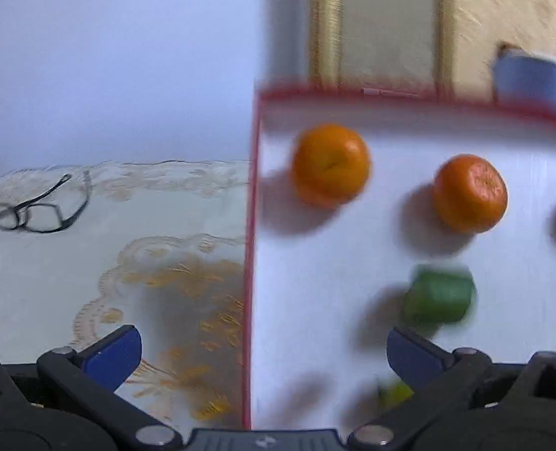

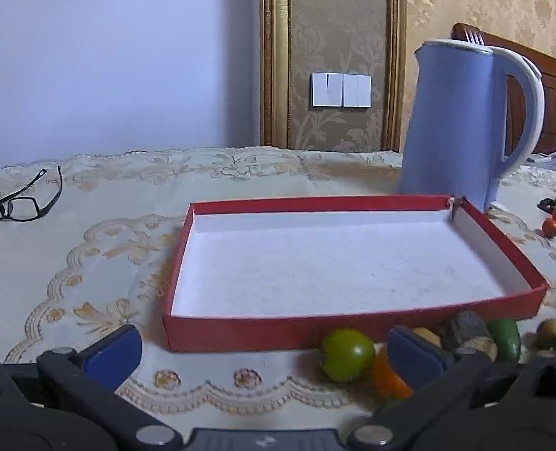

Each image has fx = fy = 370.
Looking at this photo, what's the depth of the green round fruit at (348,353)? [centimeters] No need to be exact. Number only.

21

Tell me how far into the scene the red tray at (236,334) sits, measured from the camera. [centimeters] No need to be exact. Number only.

24

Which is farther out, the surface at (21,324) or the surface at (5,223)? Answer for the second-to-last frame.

surface at (5,223)

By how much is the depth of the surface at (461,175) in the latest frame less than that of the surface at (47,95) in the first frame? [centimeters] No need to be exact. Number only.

32

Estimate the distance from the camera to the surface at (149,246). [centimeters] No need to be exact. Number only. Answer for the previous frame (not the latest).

34

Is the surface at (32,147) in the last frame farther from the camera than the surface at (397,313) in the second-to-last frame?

yes

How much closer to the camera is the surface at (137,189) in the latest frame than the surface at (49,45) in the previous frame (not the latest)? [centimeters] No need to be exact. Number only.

21

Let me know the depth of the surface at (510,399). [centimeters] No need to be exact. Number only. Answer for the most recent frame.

6

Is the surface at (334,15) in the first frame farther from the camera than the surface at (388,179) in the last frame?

yes

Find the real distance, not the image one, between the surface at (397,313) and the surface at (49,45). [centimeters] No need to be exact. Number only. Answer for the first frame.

96

